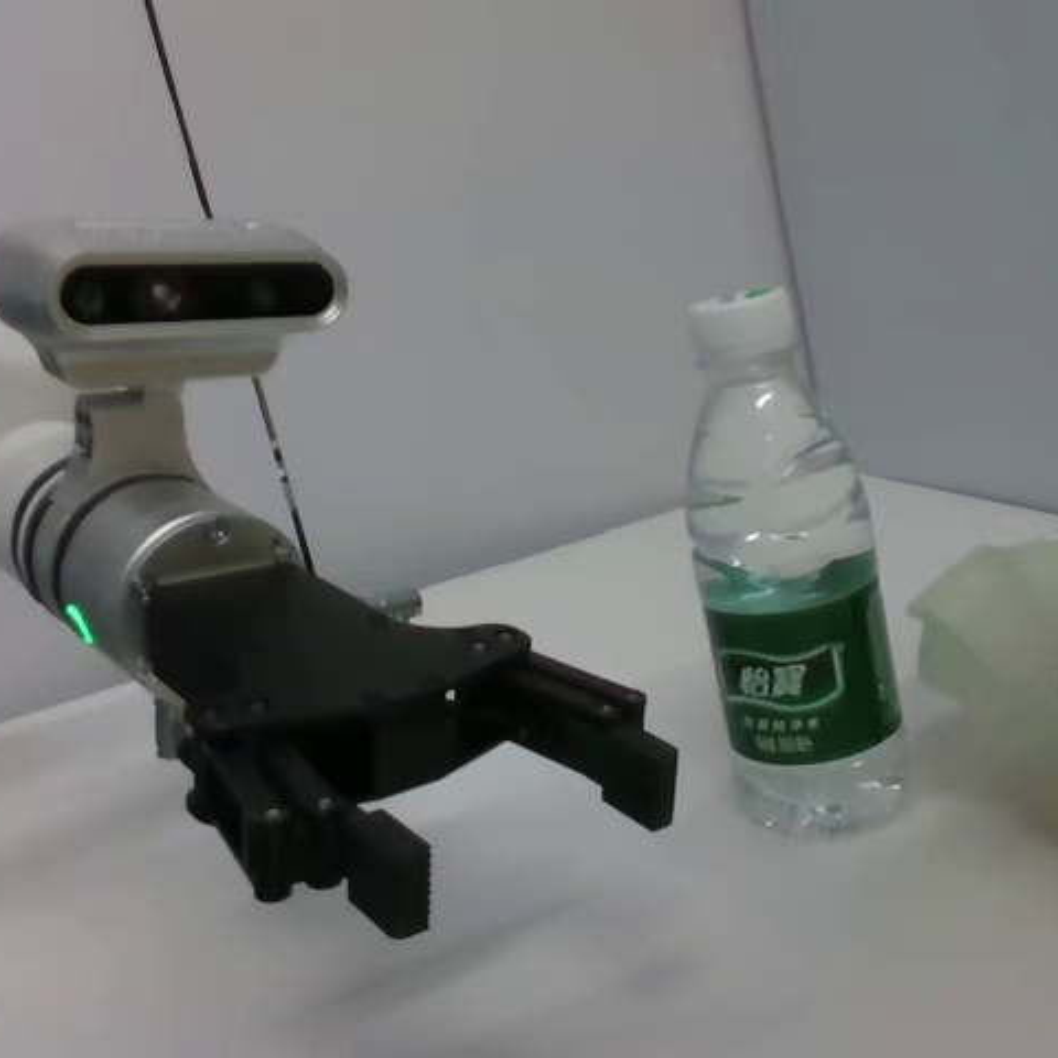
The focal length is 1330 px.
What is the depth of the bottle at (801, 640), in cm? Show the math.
Real size: about 17.5 cm
Edge pixels: (736, 296), (837, 829)
Apparent size = sqrt((837 - 736)^2 + (829 - 296)^2) = 542 px
Distance from the camera = focal length * real size / apparent size = 1330 * 17.5 / 542 = 42.9 cm
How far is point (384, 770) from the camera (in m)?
0.30
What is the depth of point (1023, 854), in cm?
40.9
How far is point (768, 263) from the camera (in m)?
0.89
